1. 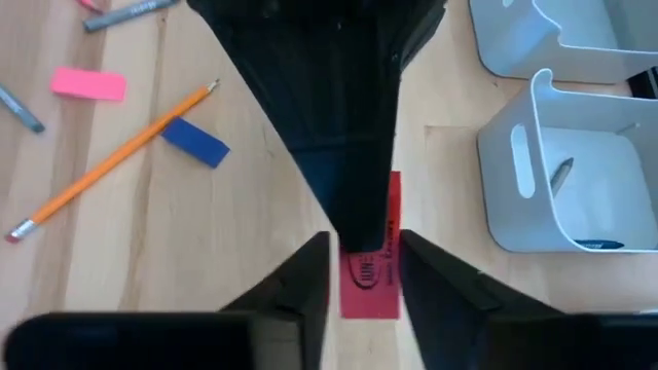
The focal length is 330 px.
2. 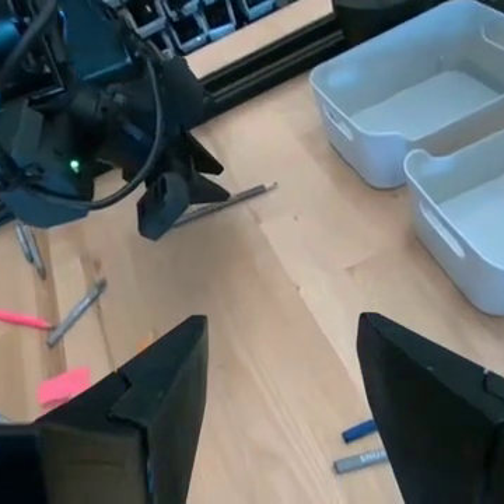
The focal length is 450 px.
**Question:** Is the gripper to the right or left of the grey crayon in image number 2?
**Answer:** left

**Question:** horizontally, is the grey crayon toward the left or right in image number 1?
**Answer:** left

